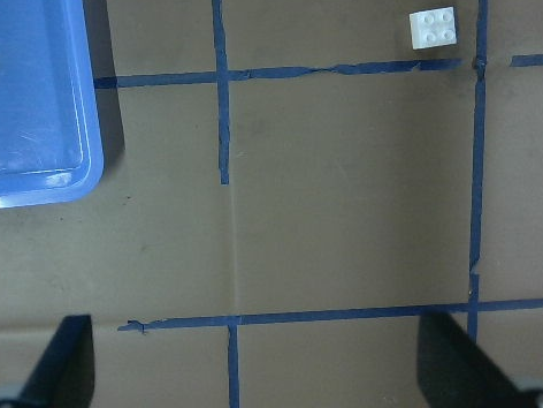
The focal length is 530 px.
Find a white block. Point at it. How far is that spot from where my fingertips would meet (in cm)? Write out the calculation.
Where the fingertips would meet: at (253, 328), depth: about 16.0 cm
White block: at (431, 27), depth: about 46.3 cm
Forward = object depth - fingertip depth = 46.3 - 16.0 = 30.3 cm
Right of the fingertips: about 17.6 cm
Down from the fingertips: about -14.8 cm
Straight-line distance = sqrt(forward^2 + right^2 + down^2) = sqrt(30.3^2 + 17.6^2 + (-14.8)^2) = 38.0 cm
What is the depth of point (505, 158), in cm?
50.2
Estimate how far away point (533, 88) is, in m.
0.49
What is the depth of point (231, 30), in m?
0.48
